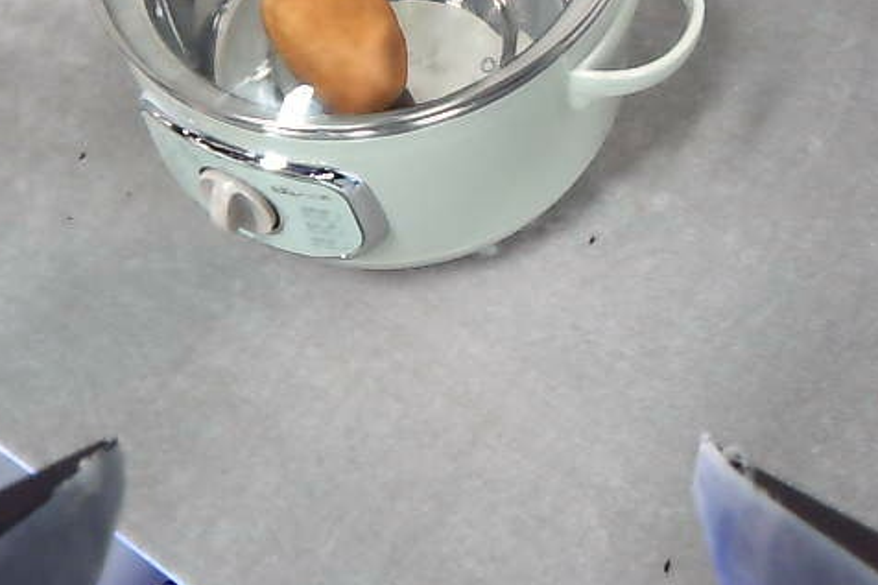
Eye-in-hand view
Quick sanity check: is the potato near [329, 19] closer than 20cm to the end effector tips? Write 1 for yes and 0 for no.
0

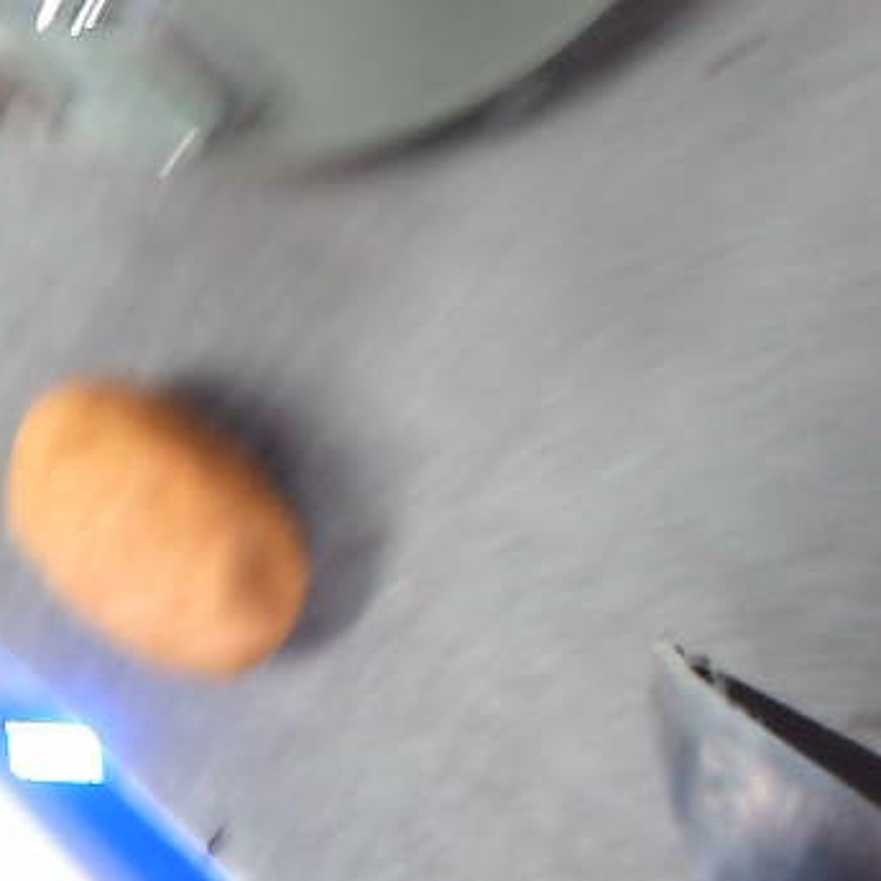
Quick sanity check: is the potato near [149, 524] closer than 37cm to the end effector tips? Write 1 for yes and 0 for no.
1

